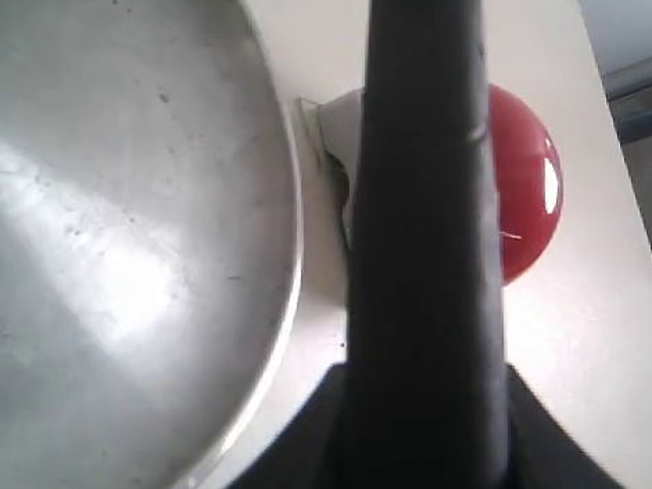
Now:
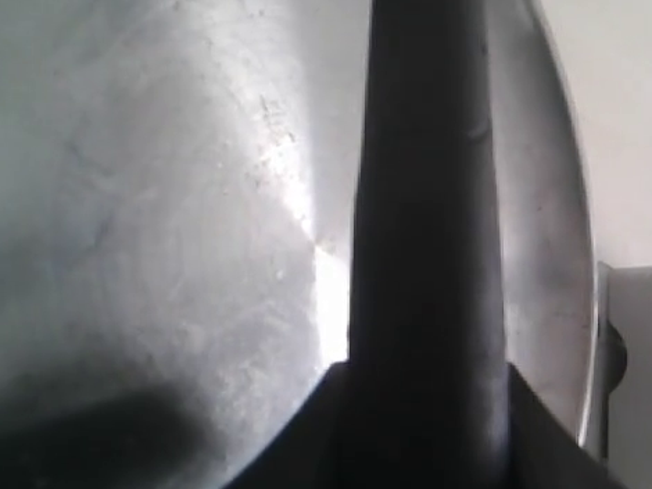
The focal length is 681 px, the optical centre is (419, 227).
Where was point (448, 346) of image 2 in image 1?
moved
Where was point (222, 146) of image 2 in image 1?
out of view
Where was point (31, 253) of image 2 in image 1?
out of view
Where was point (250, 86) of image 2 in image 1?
out of view
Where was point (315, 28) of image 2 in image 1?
out of view
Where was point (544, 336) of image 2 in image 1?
[245, 161]
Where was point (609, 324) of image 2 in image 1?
[327, 153]
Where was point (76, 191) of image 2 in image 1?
out of view
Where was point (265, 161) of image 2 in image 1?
out of view
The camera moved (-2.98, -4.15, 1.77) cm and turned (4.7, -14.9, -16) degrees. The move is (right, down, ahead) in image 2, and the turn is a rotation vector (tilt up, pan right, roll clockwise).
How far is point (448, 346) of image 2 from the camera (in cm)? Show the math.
In image 1: it moved, so can't triangulate
Depth by eye ≈ 8.4 cm
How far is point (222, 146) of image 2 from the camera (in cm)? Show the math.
In image 1: out of view, so can't triangulate
Depth by eye ≈ 13.0 cm
